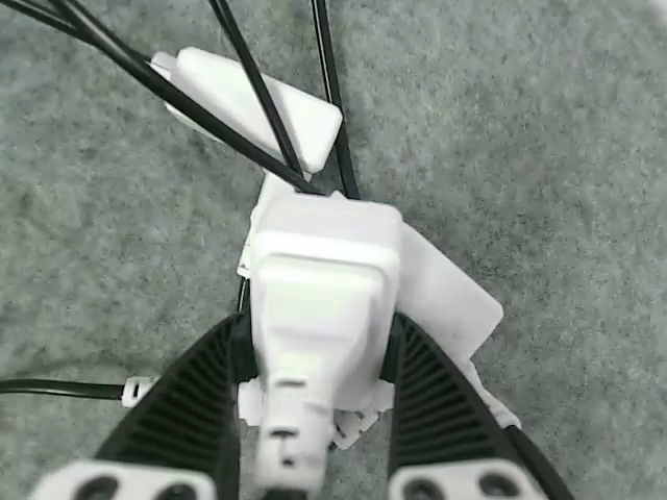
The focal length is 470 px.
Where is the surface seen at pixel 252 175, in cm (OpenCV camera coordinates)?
(-2.7, -2.4, 16.6)

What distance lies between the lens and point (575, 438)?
19.0 cm

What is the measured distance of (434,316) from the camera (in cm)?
13.5

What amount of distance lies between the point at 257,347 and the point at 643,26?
8.47 inches

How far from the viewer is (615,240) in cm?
19.8

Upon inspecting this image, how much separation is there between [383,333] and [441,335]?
28mm

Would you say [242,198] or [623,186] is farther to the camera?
[623,186]

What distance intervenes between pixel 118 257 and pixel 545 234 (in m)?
0.16

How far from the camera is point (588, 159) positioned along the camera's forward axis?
0.20 m

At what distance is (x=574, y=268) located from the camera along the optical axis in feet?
0.63

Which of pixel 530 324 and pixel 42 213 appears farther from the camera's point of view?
pixel 530 324

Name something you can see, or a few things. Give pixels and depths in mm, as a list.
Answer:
- white socket block (450,297): 135 mm
- white plug (325,275): 107 mm

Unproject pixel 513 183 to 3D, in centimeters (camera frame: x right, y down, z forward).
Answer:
(7.3, -2.4, 18.9)

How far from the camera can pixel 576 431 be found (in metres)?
0.19

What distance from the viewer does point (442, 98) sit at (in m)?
0.18

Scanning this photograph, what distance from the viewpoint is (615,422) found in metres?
0.19

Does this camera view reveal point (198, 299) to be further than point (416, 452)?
Yes

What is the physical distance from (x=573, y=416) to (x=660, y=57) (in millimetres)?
158
